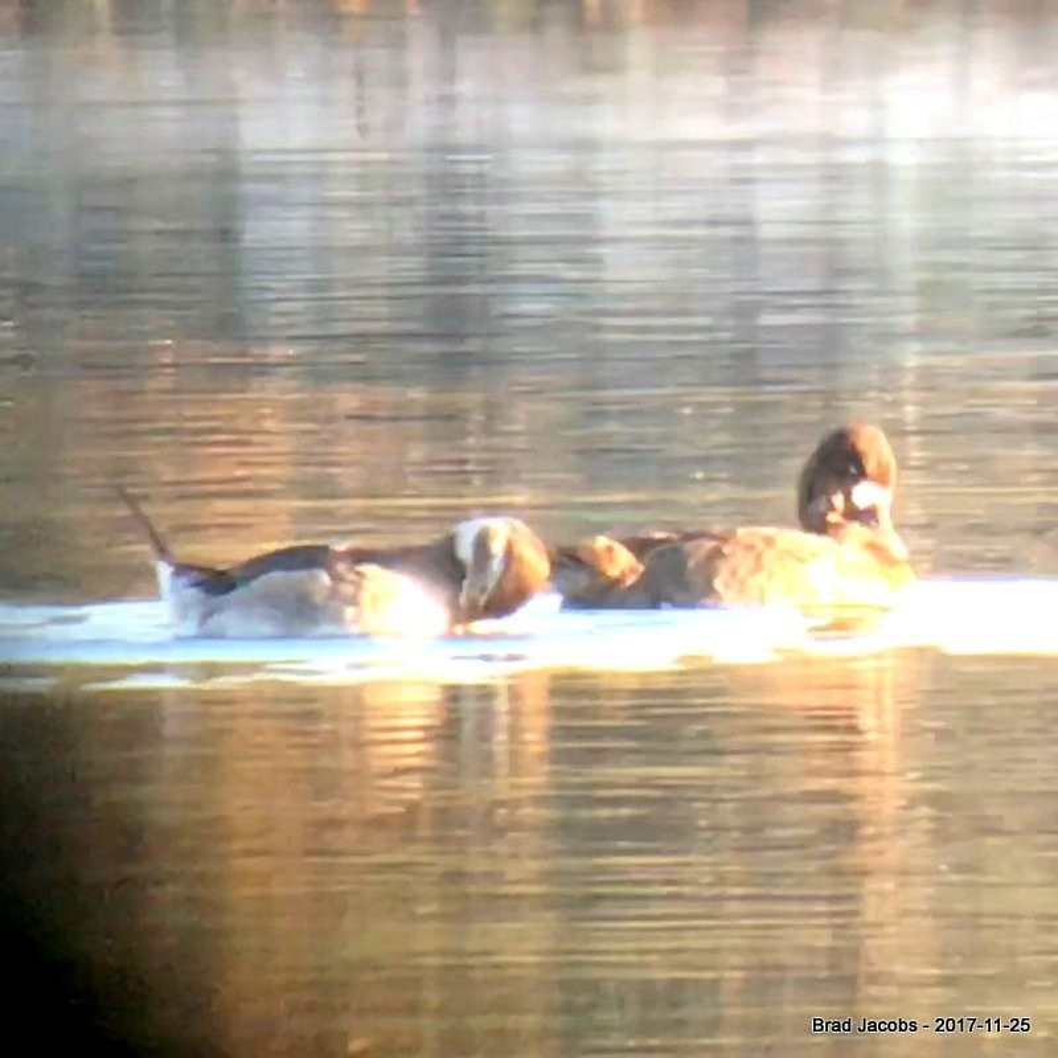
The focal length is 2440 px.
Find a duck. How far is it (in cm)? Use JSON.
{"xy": [356, 582], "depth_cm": 231.4}
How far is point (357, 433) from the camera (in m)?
2.321
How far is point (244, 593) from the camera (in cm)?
232.2
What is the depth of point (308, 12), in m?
2.309
